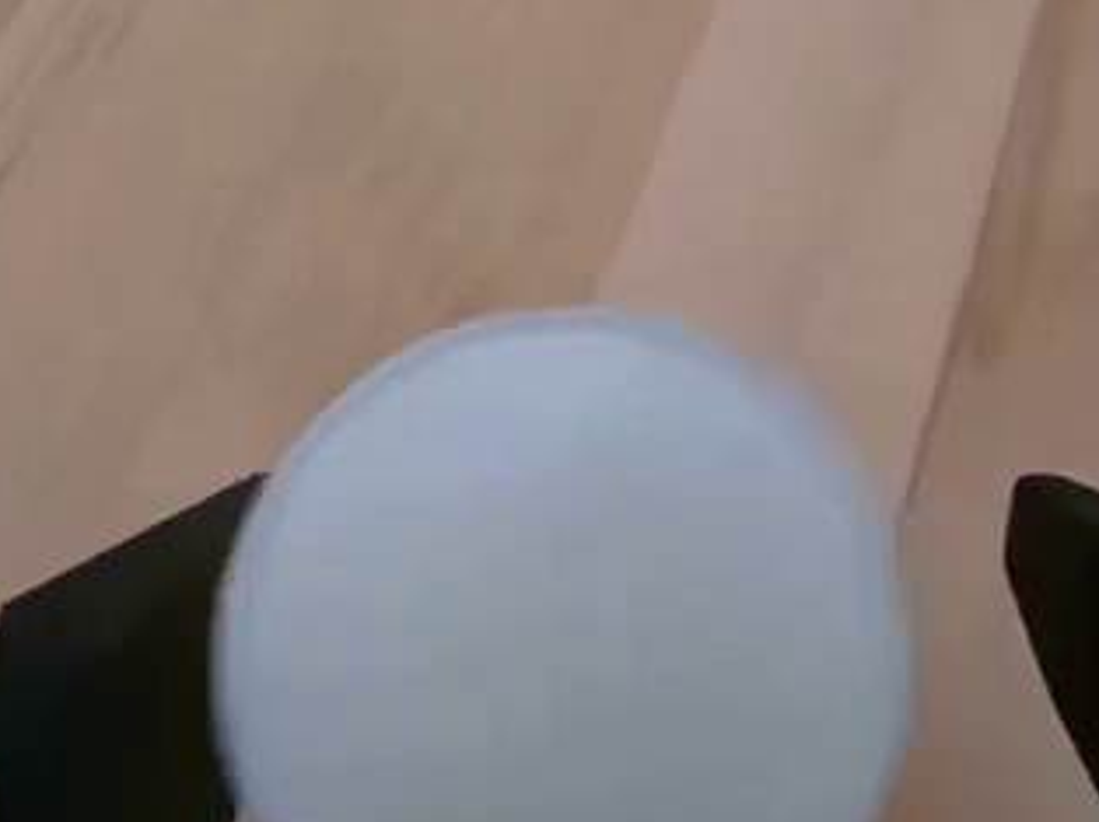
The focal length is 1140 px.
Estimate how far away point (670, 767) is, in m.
0.075
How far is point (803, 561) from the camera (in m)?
0.078
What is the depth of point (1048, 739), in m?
0.139
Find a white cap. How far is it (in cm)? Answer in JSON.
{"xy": [565, 627], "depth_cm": 7.6}
